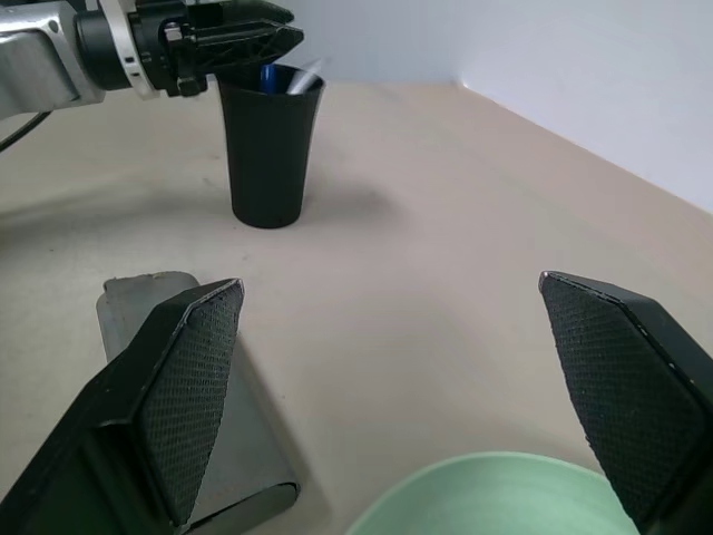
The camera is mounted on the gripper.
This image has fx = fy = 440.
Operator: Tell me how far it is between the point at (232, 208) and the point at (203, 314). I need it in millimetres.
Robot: The distance is about 310mm.
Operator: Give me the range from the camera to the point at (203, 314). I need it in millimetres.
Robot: It's roughly 80mm from the lens.
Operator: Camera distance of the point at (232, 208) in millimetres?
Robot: Around 375mm.
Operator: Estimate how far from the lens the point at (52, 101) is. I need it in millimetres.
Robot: That's 272mm.
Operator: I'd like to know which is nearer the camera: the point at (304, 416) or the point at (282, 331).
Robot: The point at (304, 416), I think.
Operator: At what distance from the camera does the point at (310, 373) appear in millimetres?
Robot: The point at (310, 373) sits about 252mm away.
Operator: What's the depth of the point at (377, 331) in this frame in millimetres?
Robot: Looks like 284mm.
